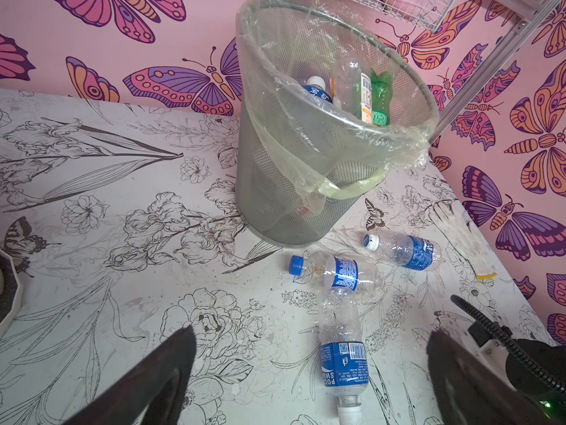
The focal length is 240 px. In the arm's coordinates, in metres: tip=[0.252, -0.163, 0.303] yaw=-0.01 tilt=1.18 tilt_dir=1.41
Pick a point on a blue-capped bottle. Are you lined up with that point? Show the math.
Blue-capped bottle: pixel (329, 270)
Spot straight below the gripper: (232, 394)
Error right in the picture ≈ 0.118 m
Error up in the picture ≈ 0.156 m
Picture right, in the arm's axes = (cos(yaw), sin(yaw)) = (cos(-0.01), sin(-0.01)) = (1.000, -0.010)
Picture up, in the arm's axes = (-sin(yaw), cos(yaw)) = (0.010, 1.000)
Move = error right * picture right + error up * picture up = 0.118 * (1.000, -0.010) + 0.156 * (0.010, 1.000) = (0.120, 0.155) m
Target = tip + move = (0.252, -0.163) + (0.120, 0.155) = (0.372, -0.008) m
Distance to move = sqrt(0.120^2 + 0.155^2) = 0.196 m
Lined up (within 0.02 m)? 0.196 >= 0.02, so no
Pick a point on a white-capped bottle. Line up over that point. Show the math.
White-capped bottle: pixel (404, 250)
Spot straight below the gripper: (232, 394)
Error right in the picture ≈ 0.290 m
Error up in the picture ≈ 0.225 m
Picture right, in the arm's axes = (cos(yaw), sin(yaw)) = (cos(-0.01), sin(-0.01)) = (1.000, -0.010)
Picture up, in the arm's axes = (-sin(yaw), cos(yaw)) = (0.010, 1.000)
Move = error right * picture right + error up * picture up = 0.290 * (1.000, -0.010) + 0.225 * (0.010, 1.000) = (0.292, 0.222) m
Target = tip + move = (0.252, -0.163) + (0.292, 0.222) = (0.544, 0.059) m
Distance to move = sqrt(0.292^2 + 0.222^2) = 0.367 m
Already lined up (within 0.02 m)? 0.367 >= 0.02, so no
